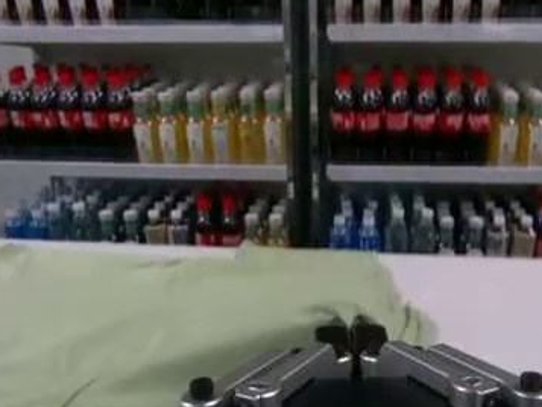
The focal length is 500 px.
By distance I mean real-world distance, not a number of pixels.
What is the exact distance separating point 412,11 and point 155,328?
1108 millimetres

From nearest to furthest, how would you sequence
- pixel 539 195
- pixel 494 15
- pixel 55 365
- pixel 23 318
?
1. pixel 55 365
2. pixel 23 318
3. pixel 494 15
4. pixel 539 195

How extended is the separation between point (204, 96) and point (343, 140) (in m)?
0.398

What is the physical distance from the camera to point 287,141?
1.279 metres

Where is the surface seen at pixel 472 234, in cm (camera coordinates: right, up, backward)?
(55.3, -8.4, -131.6)

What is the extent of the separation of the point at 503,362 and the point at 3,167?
4.915 feet

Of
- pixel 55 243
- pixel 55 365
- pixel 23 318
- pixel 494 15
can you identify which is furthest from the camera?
pixel 494 15

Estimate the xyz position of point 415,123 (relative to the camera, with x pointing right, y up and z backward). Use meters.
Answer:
(0.381, 0.210, -1.296)

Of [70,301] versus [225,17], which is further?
[225,17]

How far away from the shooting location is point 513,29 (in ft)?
3.830

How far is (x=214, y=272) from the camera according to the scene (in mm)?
571

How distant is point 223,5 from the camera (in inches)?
53.84

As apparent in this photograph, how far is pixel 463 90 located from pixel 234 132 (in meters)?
0.624

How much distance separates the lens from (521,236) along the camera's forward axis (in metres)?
1.281

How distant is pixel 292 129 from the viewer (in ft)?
4.116

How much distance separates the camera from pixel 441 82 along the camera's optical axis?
1.324m

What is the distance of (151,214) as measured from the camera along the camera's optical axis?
151.1 cm

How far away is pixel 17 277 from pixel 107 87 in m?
0.942

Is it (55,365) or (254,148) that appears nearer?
(55,365)

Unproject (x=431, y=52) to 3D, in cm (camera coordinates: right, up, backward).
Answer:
(49.3, 46.1, -150.4)

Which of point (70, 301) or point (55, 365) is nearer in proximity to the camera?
point (55, 365)

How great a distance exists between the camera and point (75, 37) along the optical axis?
140.3 cm

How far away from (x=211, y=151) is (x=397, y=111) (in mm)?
517
